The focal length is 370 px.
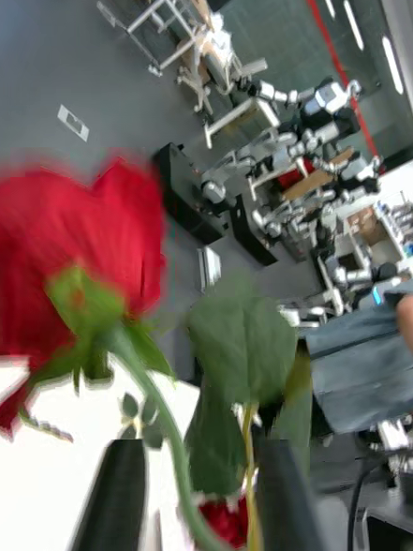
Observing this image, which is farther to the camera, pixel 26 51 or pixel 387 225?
pixel 387 225

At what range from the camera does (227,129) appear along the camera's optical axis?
5.718m

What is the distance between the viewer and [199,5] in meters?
4.155

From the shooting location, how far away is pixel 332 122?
7.693 ft

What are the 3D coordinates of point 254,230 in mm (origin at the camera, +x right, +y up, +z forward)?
(508, 485, 3914)

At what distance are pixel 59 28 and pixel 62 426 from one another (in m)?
3.042

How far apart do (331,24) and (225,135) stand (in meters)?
2.228

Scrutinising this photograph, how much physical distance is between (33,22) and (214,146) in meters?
2.664

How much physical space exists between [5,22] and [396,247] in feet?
19.615

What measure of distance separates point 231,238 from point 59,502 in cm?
340.7

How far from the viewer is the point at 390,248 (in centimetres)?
625.1

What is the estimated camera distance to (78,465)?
0.512 meters

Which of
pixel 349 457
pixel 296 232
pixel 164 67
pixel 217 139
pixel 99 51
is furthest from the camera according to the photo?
pixel 296 232

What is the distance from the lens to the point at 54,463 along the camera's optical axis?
1.593 feet

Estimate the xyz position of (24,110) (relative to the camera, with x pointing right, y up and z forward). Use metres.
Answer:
(-0.962, 0.877, 1.900)

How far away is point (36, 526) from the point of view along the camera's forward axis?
17.16 inches

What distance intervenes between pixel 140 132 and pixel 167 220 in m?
0.859

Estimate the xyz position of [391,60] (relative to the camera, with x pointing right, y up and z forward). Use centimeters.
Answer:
(279.7, 324.8, 543.4)

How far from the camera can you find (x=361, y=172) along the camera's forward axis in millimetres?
3497

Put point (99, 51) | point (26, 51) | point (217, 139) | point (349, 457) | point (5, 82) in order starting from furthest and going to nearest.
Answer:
point (217, 139) > point (349, 457) > point (99, 51) > point (26, 51) > point (5, 82)

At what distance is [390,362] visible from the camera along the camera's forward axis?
3.757 ft

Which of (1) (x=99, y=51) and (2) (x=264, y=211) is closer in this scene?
(1) (x=99, y=51)

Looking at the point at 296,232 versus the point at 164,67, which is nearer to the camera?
the point at 164,67
